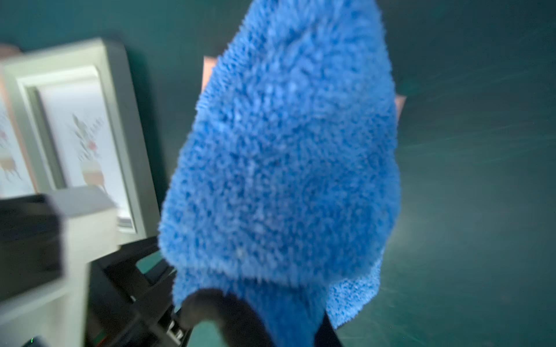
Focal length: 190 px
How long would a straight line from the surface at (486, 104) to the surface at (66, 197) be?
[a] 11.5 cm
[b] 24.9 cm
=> b
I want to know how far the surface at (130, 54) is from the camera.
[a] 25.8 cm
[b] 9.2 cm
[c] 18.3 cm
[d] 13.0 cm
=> c
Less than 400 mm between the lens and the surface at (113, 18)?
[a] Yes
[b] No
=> a
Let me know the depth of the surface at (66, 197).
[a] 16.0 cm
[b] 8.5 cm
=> b
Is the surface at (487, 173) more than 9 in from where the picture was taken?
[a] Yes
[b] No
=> b
